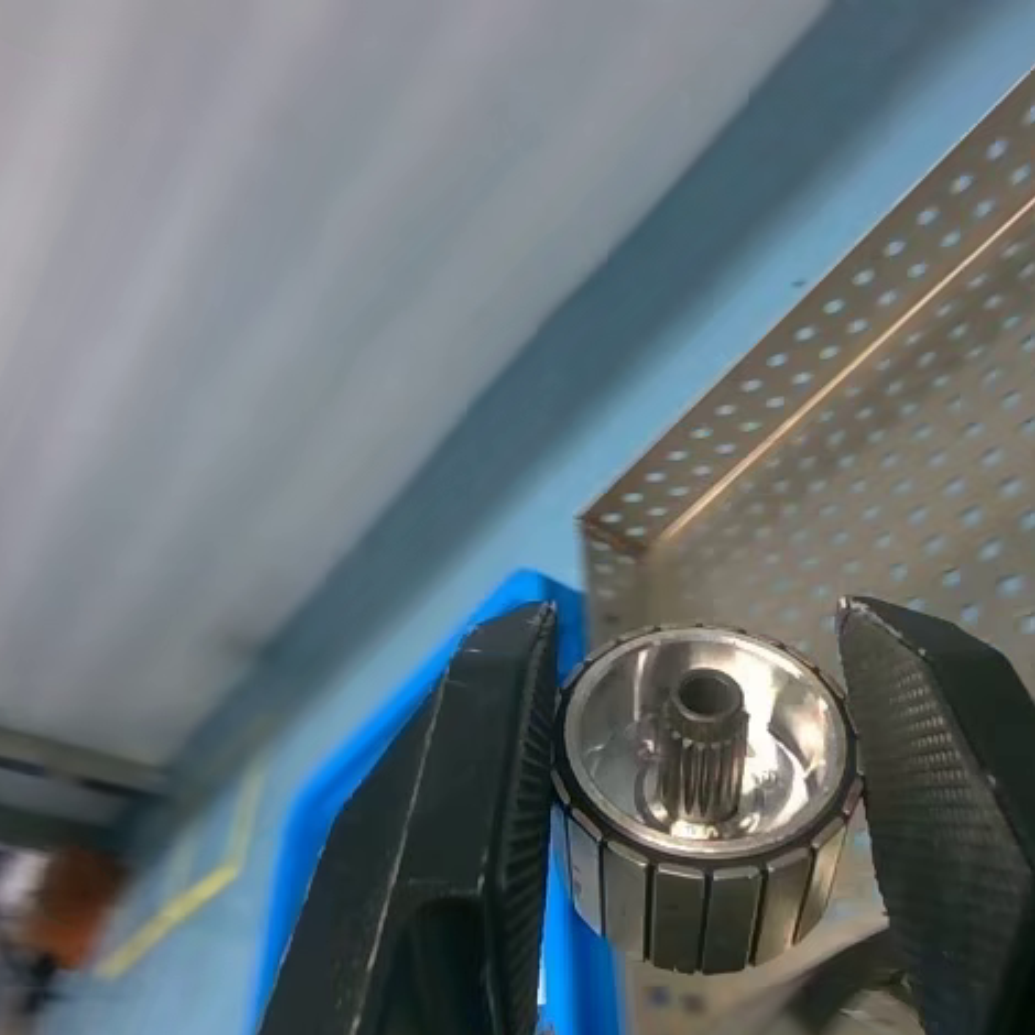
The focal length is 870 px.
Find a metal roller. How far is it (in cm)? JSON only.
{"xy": [707, 782], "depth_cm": 8.7}
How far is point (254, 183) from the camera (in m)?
0.556
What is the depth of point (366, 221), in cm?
57.3
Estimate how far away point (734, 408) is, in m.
0.376
